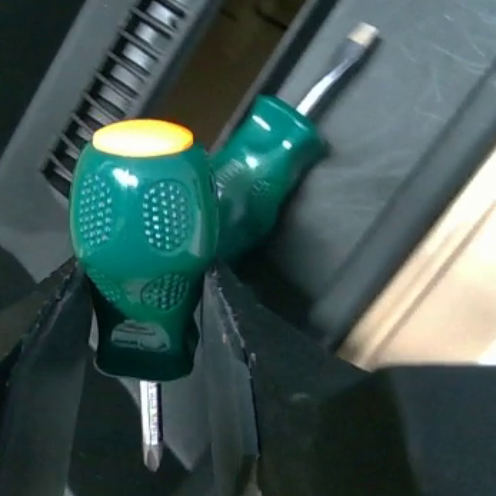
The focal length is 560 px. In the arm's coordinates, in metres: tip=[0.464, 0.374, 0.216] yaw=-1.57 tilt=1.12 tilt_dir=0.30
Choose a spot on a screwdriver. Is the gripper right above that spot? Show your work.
Screwdriver: pixel (143, 200)
Going straight down, the gripper lands at: (180, 270)
Gap right in the image ≈ 0.019 m (measured in the arm's xy plane; from this camera angle, the point appears left of the landing spot)
Gap up in the image ≈ 0.012 m
Image right, in the arm's axes = (cos(yaw), sin(yaw)) = (cos(-1.57), sin(-1.57)) = (0.001, -1.000)
Image up, in the arm's axes = (-sin(yaw), cos(yaw)) = (1.000, 0.001)
Move = gap right × image right + gap up × image up = 0.019 × (0.001, -1.000) + 0.012 × (1.000, 0.001) = (0.012, -0.019) m
New position = tip + move = (0.464, 0.374) + (0.012, -0.019) = (0.476, 0.355) m
Distance to move = √(0.012² + (-0.019)²) = 0.022 m
Lined up (within 0.02 m)? 0.022 ≥ 0.02, so no
